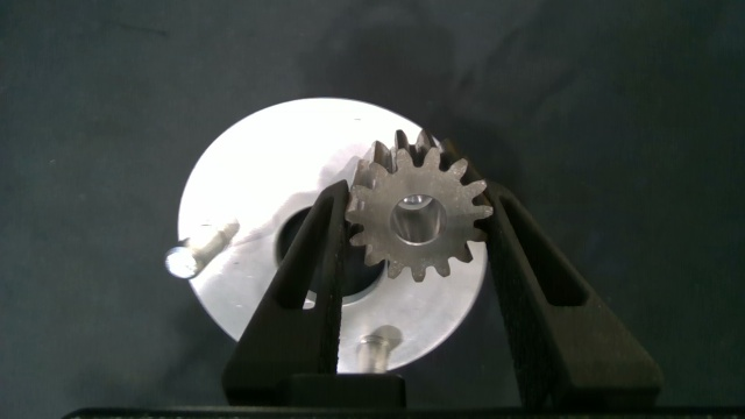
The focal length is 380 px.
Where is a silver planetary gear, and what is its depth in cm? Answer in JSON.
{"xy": [402, 222], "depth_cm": 11.1}
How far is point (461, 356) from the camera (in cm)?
19.3
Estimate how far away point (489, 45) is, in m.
0.143
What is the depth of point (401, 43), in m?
0.145
